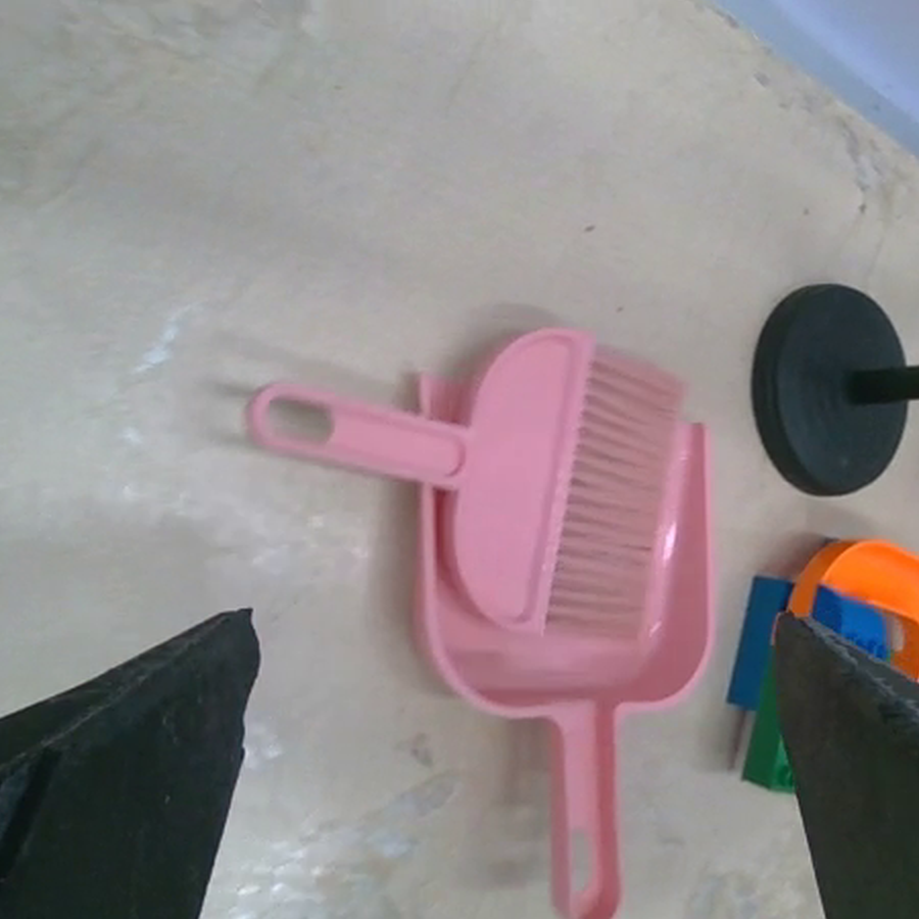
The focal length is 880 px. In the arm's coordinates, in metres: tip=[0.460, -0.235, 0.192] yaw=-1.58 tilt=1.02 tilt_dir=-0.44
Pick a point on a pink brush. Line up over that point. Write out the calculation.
Pink brush: at (550, 462)
Spot straight below the gripper: (231, 576)
Error right in the picture ≈ 0.127 m
Error up in the picture ≈ 0.044 m
Picture right, in the arm's axes = (cos(yaw), sin(yaw)) = (cos(-1.58), sin(-1.58)) = (-0.009, -1.000)
Picture up, in the arm's axes = (-sin(yaw), cos(yaw)) = (1.000, -0.009)
Move = error right · picture right + error up · picture up = 0.127 · (-0.009, -1.000) + 0.044 · (1.000, -0.009) = (0.043, -0.127) m
Target = tip + move = (0.460, -0.235) + (0.043, -0.127) = (0.503, -0.362) m
Distance to move = √(0.043² + (-0.127)²) = 0.134 m
Lined up before moving (within 0.02 m)? 0.134 ≥ 0.02, so no
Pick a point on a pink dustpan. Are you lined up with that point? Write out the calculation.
Pink dustpan: at (574, 681)
Spot straight below the gripper: (231, 576)
Error right in the picture ≈ 0.140 m
Error up in the picture ≈ -0.048 m
Picture right, in the arm's axes = (cos(yaw), sin(yaw)) = (cos(-1.58), sin(-1.58)) = (-0.009, -1.000)
Picture up, in the arm's axes = (-sin(yaw), cos(yaw)) = (1.000, -0.009)
Move = error right · picture right + error up · picture up = 0.140 · (-0.009, -1.000) + (-0.048) · (1.000, -0.009) = (-0.049, -0.140) m
Target = tip + move = (0.460, -0.235) + (-0.049, -0.140) = (0.411, -0.375) m
Distance to move = √((-0.049)² + (-0.140)²) = 0.148 m
Lined up (within 0.02 m)? 0.148 ≥ 0.02, so no
